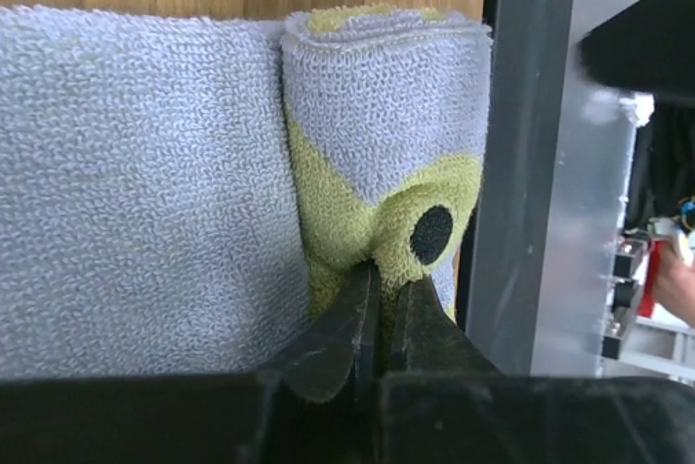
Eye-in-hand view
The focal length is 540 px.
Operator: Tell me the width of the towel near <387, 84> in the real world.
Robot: That'd be about 5 centimeters.
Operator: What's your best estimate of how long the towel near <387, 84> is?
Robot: I make the towel near <387, 84> about 7 centimeters.
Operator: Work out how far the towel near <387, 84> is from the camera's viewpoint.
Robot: Somewhere near 11 centimeters.
